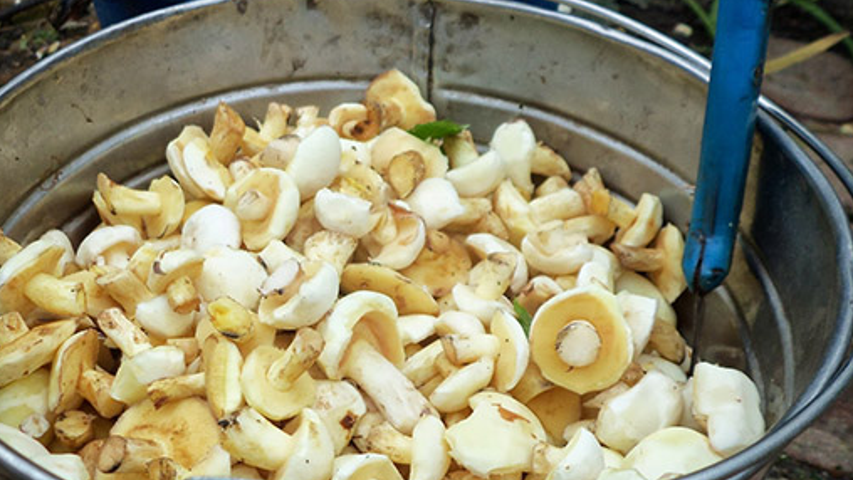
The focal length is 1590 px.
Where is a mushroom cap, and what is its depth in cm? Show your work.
Pixel: (603, 328)
Edge pixels: (563, 292), (601, 388)
Size in pixels = √((601 - 563)² + (388 - 292)²) = 103 px
Real size ≈ 3.4 cm
Distance from the camera = focal length × real size / size in pixels = 1590 × 3.4 / 103 = 52.5 cm
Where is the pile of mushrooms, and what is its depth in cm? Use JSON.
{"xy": [360, 326], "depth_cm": 53.8}
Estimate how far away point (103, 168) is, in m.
0.601
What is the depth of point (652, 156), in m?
0.593
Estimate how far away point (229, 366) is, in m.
0.503
